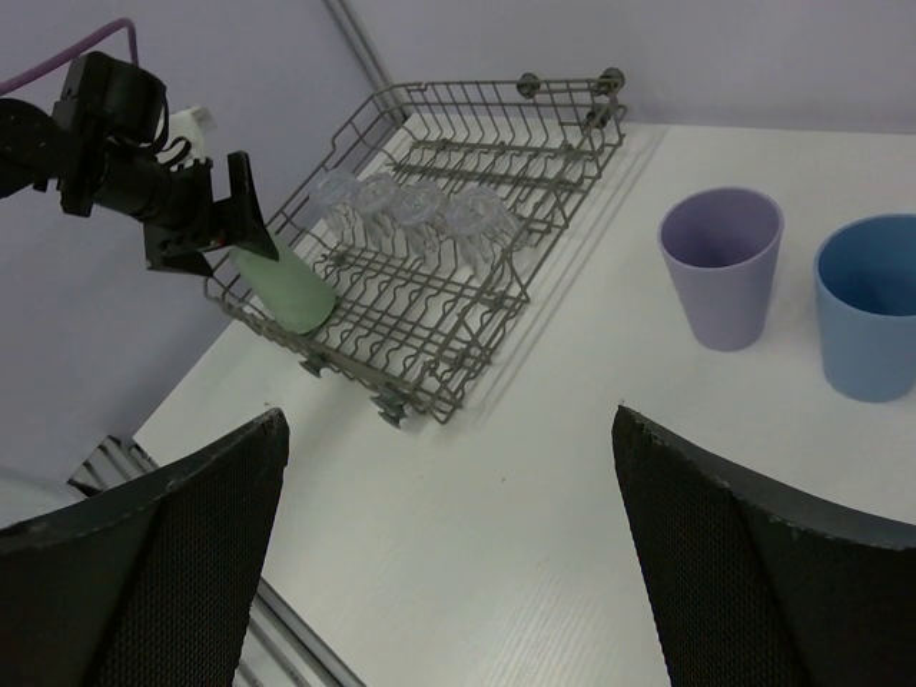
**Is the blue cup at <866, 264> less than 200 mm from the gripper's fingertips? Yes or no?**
no

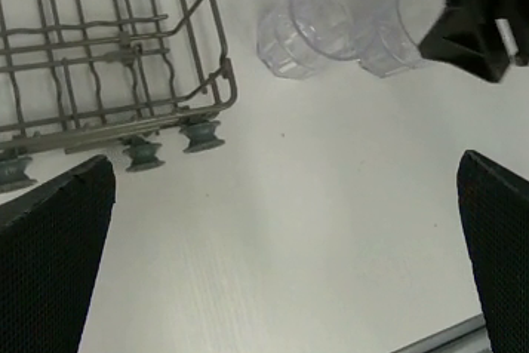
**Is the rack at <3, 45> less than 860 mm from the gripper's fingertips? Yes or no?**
yes

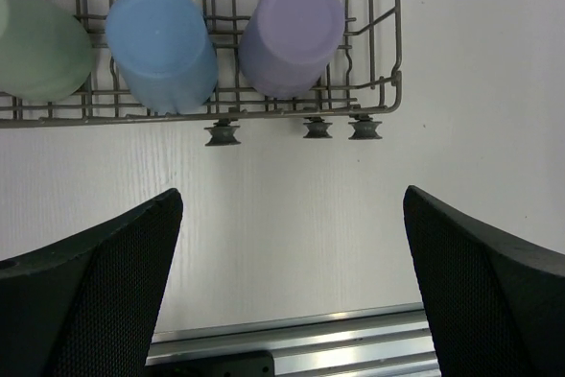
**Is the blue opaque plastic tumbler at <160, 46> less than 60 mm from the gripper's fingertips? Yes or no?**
no

